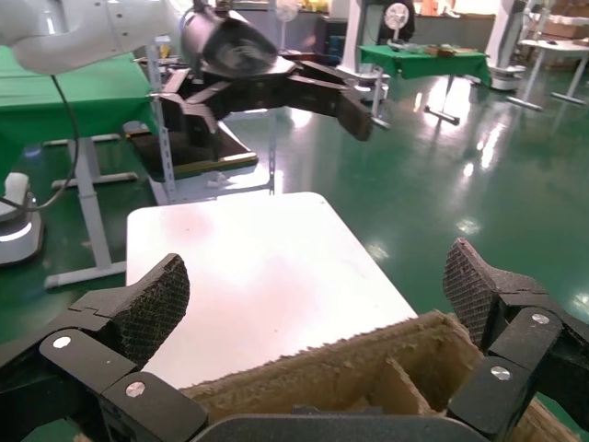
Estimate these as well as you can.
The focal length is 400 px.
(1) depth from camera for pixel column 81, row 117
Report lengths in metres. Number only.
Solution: 1.266
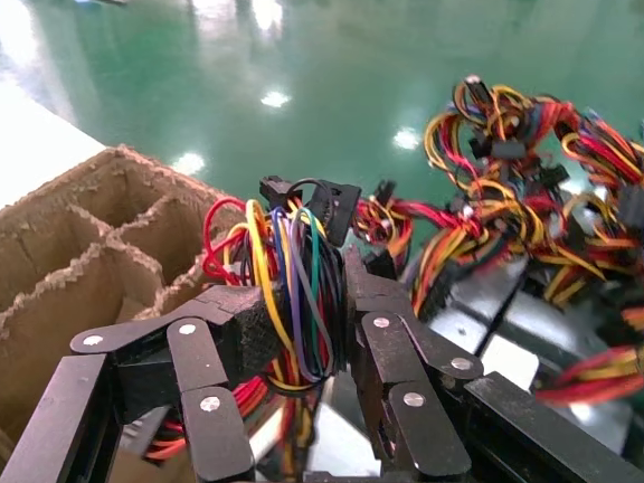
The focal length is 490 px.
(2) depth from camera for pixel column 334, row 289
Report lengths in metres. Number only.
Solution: 0.147
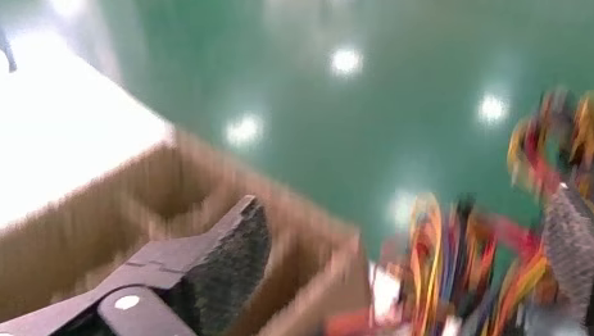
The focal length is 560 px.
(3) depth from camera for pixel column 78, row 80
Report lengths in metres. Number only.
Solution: 1.176
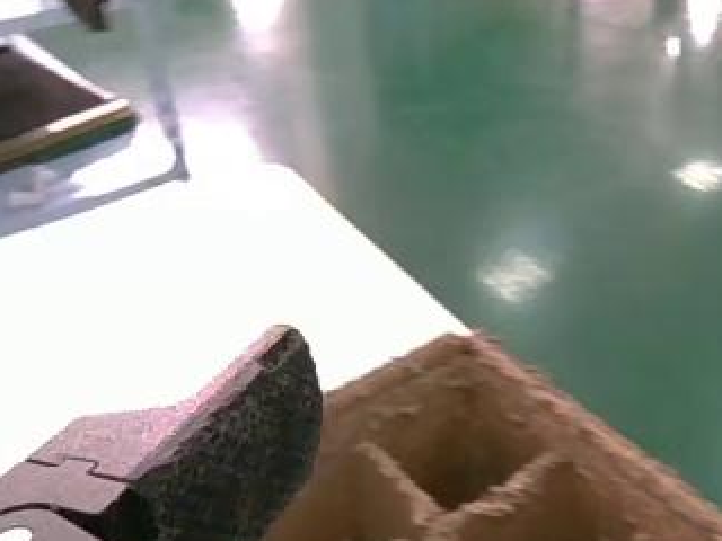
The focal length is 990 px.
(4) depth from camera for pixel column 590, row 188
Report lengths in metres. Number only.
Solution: 2.463
